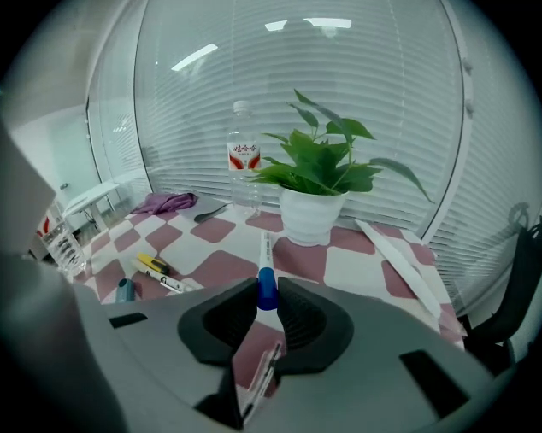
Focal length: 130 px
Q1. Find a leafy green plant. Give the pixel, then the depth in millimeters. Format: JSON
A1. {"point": [315, 160], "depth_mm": 138}

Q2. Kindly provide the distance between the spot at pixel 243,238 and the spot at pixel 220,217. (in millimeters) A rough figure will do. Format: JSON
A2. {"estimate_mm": 98}

